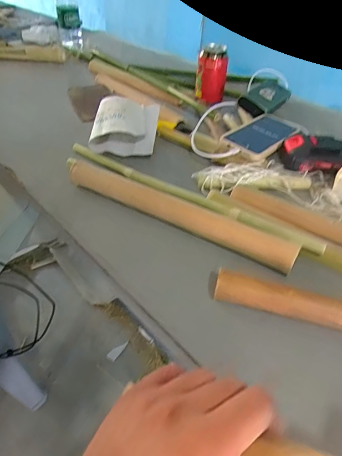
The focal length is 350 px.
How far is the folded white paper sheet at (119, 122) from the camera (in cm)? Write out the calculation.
Edges: (93, 123), (156, 133)
Real size ≈ 11.5 cm
Apparent size = √((156 − 93)² + (133 − 123)²) = 64 px
Distance = focal length × real size ÷ apparent size = 350 × 11.5 ÷ 64 = 62.9 cm
